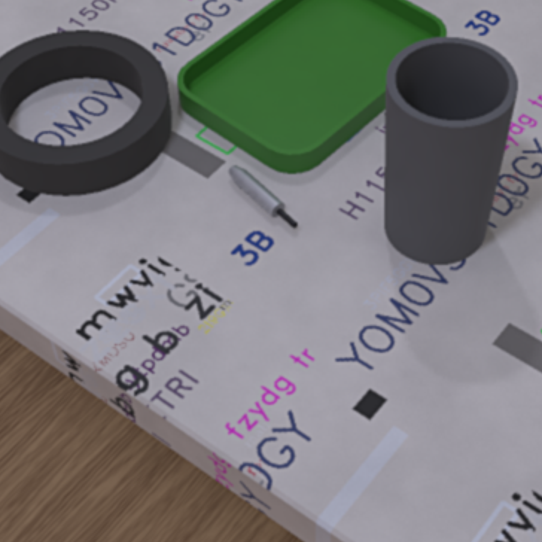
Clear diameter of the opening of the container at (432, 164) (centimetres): 5.1
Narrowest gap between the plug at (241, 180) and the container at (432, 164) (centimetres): 4.3
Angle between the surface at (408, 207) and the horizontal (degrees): 88
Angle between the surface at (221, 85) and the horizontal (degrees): 0
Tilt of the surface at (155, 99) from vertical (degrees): 90
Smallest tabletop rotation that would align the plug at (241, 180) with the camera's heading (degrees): 37
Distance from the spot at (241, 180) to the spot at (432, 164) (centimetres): 12.3
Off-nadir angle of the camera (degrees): 38
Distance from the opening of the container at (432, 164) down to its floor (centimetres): 9.4
